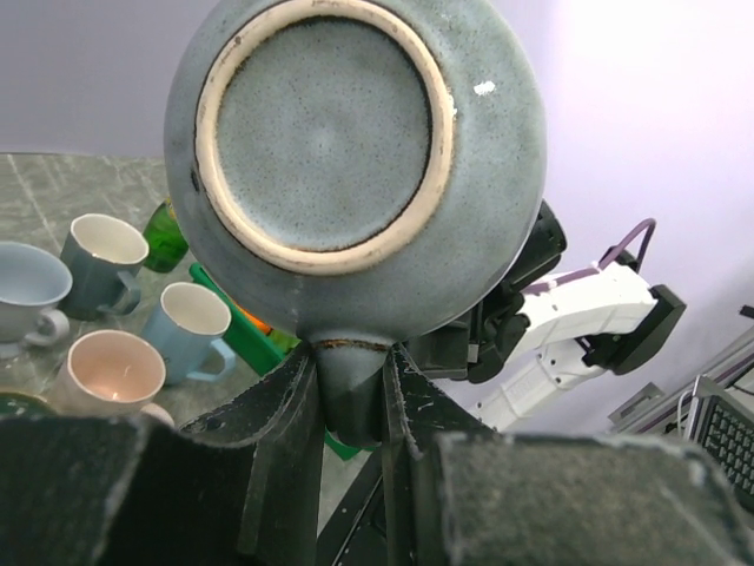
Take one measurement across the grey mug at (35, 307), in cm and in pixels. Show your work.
Physical size ~ 9.9 cm
Edges: (35, 248), (35, 344)
Size in pixels = 344 - 248 = 96 px
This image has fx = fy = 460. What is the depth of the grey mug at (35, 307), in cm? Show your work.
Distance from the camera = focal length * physical size / size in pixels = 460 * 9.9 / 96 = 47.4 cm
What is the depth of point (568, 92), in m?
0.762
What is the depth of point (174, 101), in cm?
11.0
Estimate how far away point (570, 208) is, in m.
0.808
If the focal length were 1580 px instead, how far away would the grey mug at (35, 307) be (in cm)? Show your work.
Distance from the camera = focal length * physical size / size in pixels = 1580 * 9.9 / 96 = 162.9 cm
